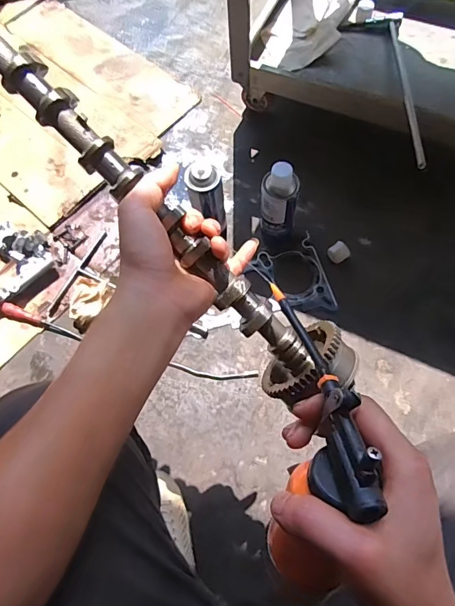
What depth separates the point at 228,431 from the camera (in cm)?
71.5

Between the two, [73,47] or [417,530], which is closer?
[417,530]

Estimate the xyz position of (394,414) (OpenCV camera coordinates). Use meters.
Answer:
(0.289, 0.194, 0.713)

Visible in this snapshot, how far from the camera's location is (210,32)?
107.7cm

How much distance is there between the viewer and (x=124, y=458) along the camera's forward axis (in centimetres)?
34.6

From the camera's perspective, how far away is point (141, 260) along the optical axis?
29.6 centimetres

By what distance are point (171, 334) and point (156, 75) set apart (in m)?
0.916

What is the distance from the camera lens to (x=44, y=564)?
0.243 m

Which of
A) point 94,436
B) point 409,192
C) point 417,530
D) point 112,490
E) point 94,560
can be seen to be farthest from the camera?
point 409,192

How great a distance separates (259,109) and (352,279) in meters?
0.458

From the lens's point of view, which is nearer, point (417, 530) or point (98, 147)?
point (417, 530)

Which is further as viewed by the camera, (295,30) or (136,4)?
(136,4)

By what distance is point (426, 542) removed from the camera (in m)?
0.219

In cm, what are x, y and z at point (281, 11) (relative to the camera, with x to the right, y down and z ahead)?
(12.4, -66.3, 93.4)

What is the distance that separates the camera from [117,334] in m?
0.281

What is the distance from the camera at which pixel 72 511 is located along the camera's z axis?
10.05 inches

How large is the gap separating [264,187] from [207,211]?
0.380 feet

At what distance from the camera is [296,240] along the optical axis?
0.831 m

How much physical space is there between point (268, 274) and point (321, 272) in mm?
105

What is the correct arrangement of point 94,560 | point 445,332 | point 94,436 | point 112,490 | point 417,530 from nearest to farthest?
point 417,530, point 94,436, point 94,560, point 112,490, point 445,332

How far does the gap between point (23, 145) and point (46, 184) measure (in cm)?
12.2

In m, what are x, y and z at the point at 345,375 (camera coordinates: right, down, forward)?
(0.101, 0.062, 0.352)

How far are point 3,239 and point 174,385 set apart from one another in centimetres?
46.8
